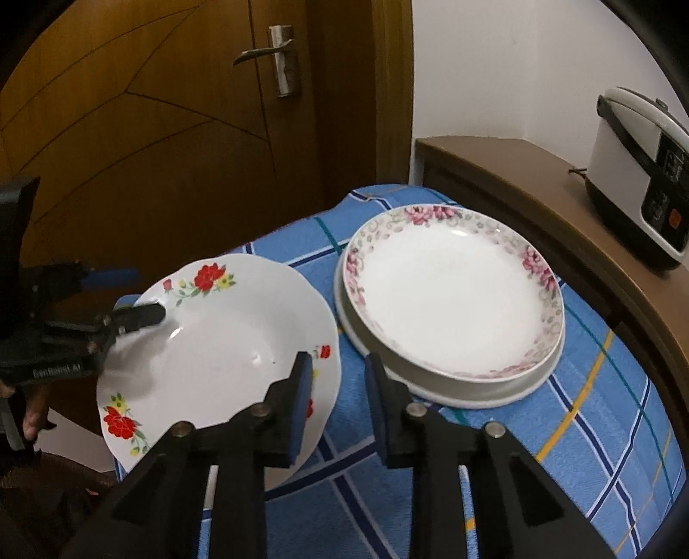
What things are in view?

Plates, blue cloth, door, cooker-like appliance, wooden furniture, black grippers

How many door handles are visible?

There is one door handle visible.

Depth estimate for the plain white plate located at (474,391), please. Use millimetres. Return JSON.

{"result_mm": 122}

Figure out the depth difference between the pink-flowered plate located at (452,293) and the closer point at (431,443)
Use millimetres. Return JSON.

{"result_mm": 113}

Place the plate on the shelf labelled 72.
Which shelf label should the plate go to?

The plate should go to the shelf labelled 72.

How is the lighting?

The lighting is fairly dim, with the door side darker than the plates.

